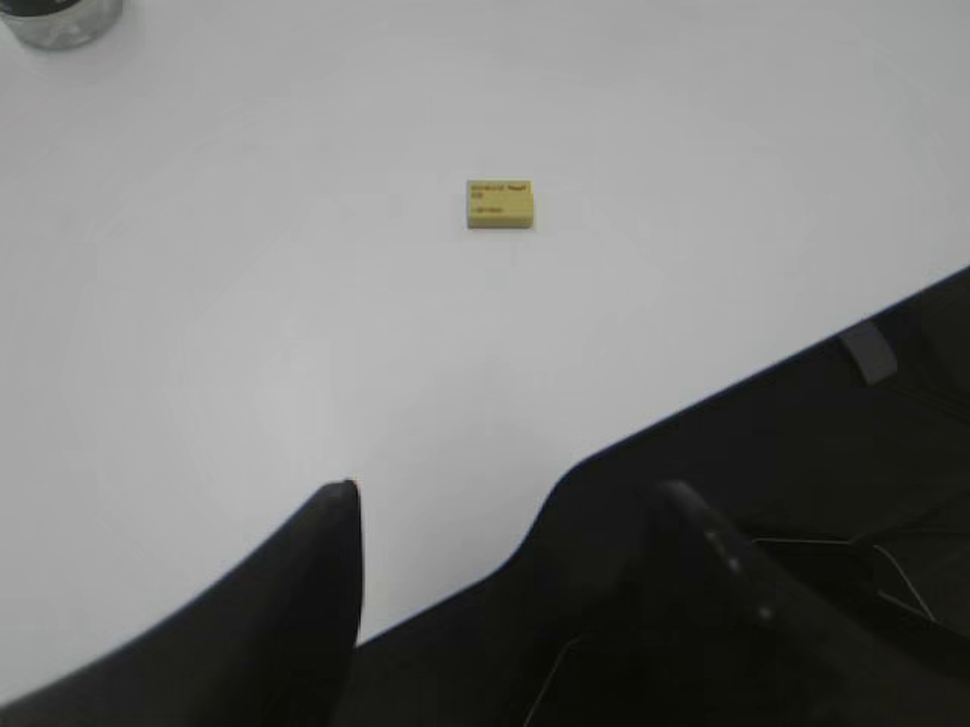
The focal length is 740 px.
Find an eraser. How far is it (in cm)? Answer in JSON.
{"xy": [500, 203], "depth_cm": 35.6}
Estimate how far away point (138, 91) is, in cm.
38.1
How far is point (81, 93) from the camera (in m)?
0.379
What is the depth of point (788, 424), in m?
1.107
